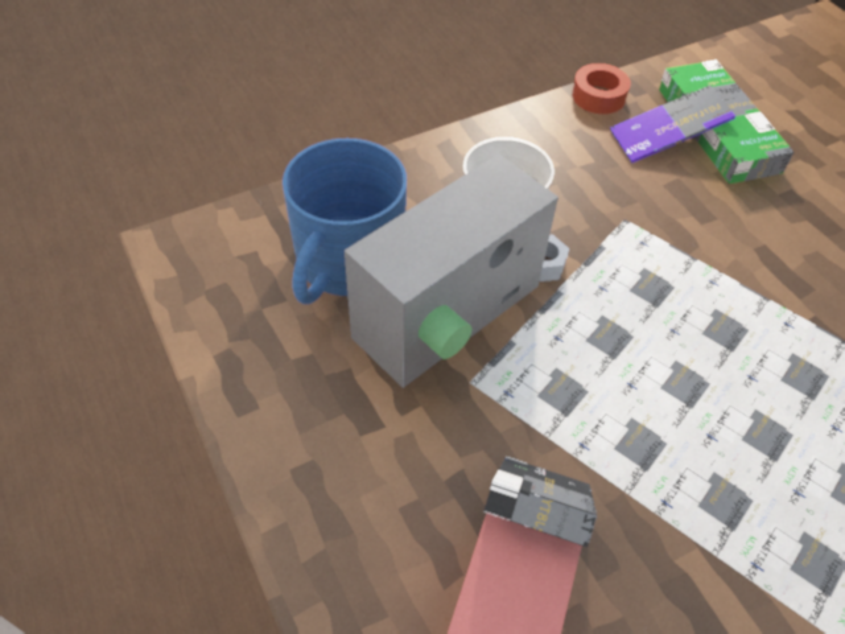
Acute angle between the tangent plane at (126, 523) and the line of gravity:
90 degrees
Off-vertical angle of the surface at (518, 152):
6 degrees
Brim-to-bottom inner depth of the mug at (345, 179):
7.7 cm
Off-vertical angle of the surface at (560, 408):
90 degrees
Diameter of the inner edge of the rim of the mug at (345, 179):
8.2 cm
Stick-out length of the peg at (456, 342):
2.1 cm
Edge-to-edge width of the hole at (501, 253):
2.3 cm
